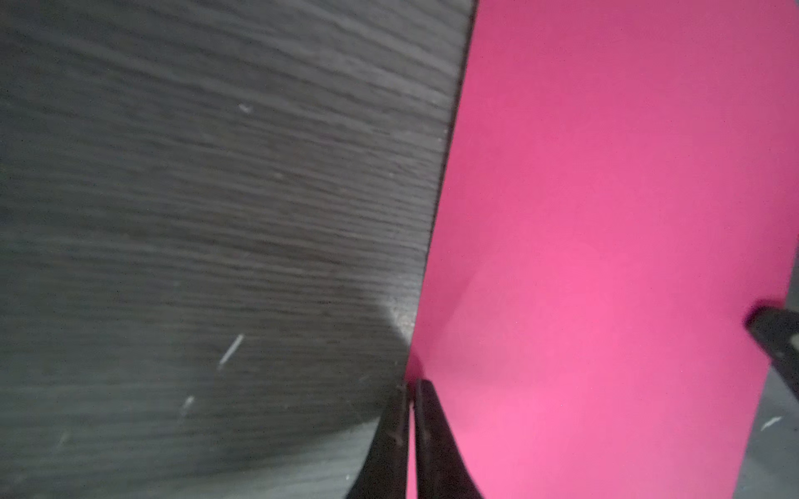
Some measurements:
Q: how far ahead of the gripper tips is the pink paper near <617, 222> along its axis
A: 0.023 meters along the approach axis.
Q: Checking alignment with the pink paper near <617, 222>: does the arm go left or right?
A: right
